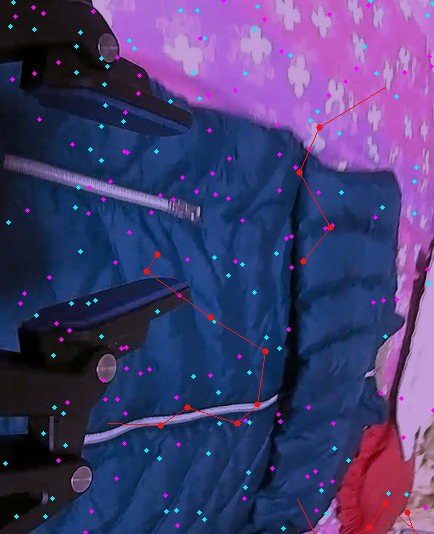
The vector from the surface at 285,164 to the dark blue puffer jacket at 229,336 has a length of 0.161 m.
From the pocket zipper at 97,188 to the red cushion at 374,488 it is 0.754 m.
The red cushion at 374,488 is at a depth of 0.651 m.
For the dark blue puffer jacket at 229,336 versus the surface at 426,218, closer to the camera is the dark blue puffer jacket at 229,336.
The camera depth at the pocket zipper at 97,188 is 0.238 m.
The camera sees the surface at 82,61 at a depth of 0.071 m.
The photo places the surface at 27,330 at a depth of 0.075 m.
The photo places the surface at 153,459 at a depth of 0.305 m.
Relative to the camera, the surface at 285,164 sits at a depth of 0.341 m.
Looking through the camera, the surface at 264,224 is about 0.342 m away.
